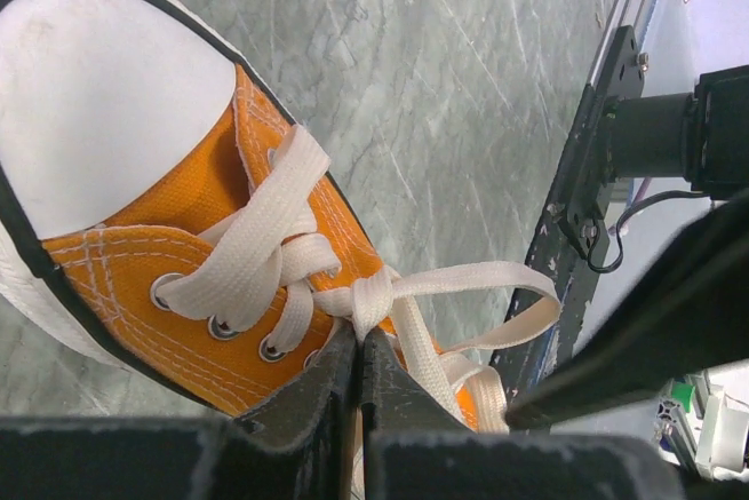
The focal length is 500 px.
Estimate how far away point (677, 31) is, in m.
0.55
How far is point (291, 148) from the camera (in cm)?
11.8
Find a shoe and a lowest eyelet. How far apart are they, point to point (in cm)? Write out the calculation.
Shoe: at (112, 166), depth ≈ 9.9 cm
Lowest eyelet: at (167, 277), depth ≈ 10.8 cm
Gap in the image plane ≈ 2.4 cm
Depth gap = 10.8 - 9.9 = 0.9 cm
Straight-line distance = √(gap in the image plane² + depth gap²) = √(2.4² + 0.9²) = 2.6 cm
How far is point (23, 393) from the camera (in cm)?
13.0
